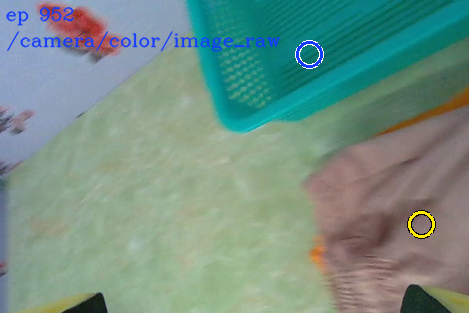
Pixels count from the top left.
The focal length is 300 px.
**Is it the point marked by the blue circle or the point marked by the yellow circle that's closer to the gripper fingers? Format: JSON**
{"result": "point marked by the yellow circle"}

